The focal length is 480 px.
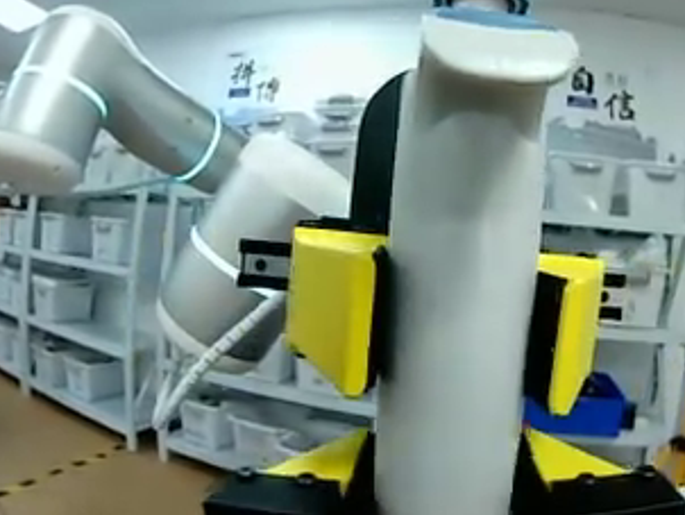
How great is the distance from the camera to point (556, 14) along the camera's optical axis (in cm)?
219.3

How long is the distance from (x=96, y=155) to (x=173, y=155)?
96.65 inches

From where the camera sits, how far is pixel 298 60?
270.0 cm

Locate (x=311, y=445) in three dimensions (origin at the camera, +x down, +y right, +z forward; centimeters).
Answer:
(80.9, -16.0, 197.3)

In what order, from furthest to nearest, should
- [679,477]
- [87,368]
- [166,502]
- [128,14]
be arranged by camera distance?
[128,14] → [87,368] → [166,502] → [679,477]

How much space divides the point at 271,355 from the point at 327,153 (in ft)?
2.949

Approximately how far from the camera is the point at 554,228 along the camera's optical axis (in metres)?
1.975

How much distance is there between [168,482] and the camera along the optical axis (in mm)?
2010

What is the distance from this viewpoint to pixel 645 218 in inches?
61.02

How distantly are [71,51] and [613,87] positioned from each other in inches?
96.34

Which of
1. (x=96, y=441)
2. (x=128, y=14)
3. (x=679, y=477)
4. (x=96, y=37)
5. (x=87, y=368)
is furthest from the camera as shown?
(x=128, y=14)

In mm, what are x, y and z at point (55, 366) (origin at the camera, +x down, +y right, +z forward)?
(674, -1908, 2657)

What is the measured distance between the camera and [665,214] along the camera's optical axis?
1510mm

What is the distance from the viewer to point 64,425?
2395mm

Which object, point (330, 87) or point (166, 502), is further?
point (330, 87)

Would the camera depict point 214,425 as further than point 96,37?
Yes

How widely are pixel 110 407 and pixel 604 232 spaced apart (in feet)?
9.264

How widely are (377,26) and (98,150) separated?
1.799m

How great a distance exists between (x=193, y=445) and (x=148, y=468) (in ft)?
0.909

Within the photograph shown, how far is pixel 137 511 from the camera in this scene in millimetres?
1686

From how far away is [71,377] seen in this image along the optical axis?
8.541ft

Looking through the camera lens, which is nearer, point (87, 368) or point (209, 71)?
point (87, 368)

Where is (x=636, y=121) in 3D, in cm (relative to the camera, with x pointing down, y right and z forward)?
(-71.0, 145.3, 202.1)
